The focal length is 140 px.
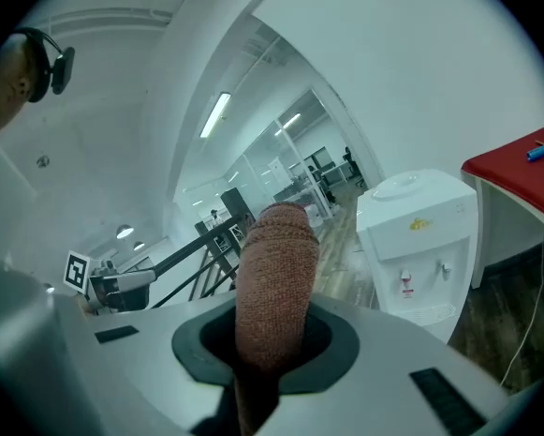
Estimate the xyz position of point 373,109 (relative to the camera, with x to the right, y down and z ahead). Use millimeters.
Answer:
(453, -483, 462)

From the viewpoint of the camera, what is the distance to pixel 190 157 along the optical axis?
3.536 metres

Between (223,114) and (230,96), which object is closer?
(230,96)

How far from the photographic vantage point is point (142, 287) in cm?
19.5

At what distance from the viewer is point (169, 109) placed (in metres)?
1.165

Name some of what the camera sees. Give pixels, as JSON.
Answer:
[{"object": "cloth", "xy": [279, 258]}]

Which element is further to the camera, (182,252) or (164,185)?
(164,185)

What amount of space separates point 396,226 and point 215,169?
465.5 centimetres

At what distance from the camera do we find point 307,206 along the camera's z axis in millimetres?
2921

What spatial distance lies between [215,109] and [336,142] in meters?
4.666

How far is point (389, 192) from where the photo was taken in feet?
1.076

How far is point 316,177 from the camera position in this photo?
359.6cm

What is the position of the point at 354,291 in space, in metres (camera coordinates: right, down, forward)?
(0.702, 0.617, 1.029)

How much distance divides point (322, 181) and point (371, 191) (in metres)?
3.546

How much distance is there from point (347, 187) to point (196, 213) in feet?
15.372

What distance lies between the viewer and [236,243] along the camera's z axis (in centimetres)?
131.4

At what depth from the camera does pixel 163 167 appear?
1890 millimetres

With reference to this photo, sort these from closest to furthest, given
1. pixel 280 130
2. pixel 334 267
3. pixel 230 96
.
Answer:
pixel 334 267 < pixel 230 96 < pixel 280 130
